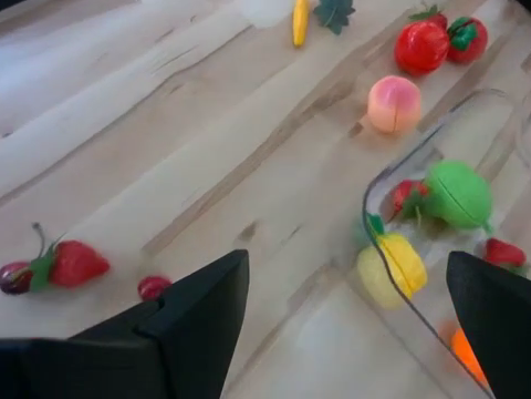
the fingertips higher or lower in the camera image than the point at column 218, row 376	higher
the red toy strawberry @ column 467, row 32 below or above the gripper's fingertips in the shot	above
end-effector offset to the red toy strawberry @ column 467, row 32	right: 15.0 cm, then up: 9.7 cm, then forward: 32.6 cm
